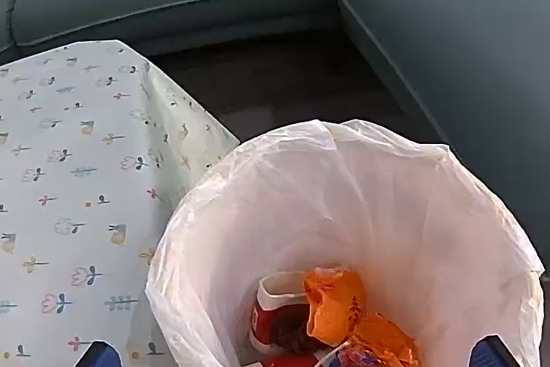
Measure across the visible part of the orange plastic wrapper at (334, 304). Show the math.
Actual size ≈ 7.4 cm
Endpoints: (332, 268), (338, 344)
Apparent size = √((338 − 332)² + (344 − 268)²) = 76 px
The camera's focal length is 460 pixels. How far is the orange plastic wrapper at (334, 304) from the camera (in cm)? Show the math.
Depth = focal length × actual size ÷ apparent size = 460 × 7.4 ÷ 76 = 44.8 cm
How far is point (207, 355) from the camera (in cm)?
23.6
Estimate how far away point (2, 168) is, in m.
0.37
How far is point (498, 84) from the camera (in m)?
0.54
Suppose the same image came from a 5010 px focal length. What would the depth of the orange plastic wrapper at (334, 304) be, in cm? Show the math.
Depth = focal length × actual size ÷ apparent size = 5010 × 7.4 ÷ 76 = 487.8 cm
